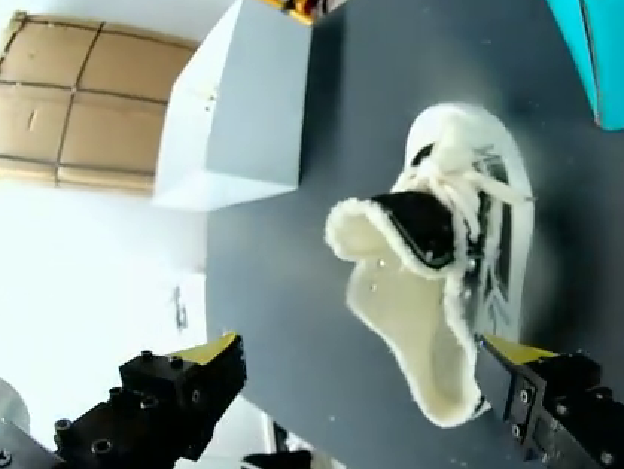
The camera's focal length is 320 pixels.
### Looking at this photo, what's the depth of the spot at pixel [206, 280]?
Seen from the camera, the spot at pixel [206, 280] lies at a depth of 73.6 centimeters.

### distance from camera to the spot at pixel [277, 82]?
The distance from the camera to the spot at pixel [277, 82] is 42.0 centimeters.

### How much extra depth does the spot at pixel [242, 294] have over the spot at pixel [349, 335]?
The offset in depth of the spot at pixel [242, 294] relative to the spot at pixel [349, 335] is 22.0 centimeters.

### Given the spot at pixel [358, 191] and the spot at pixel [198, 5], return the one farther from the camera.
Depth comparison of the spot at pixel [358, 191] and the spot at pixel [198, 5]: the farther is the spot at pixel [198, 5].

### How far off is the spot at pixel [323, 268] from whoever took this picture?
Judging by eye, the spot at pixel [323, 268] is 39.0 centimeters from the camera.

### What distance is there between the spot at pixel [349, 335] and the spot at pixel [206, 280]?
The segment joining the spot at pixel [349, 335] and the spot at pixel [206, 280] has a length of 49.0 centimeters.

### Estimate the distance that separates the spot at pixel [323, 268] and the spot at pixel [277, 82].
The spot at pixel [323, 268] and the spot at pixel [277, 82] are 27.3 centimeters apart.

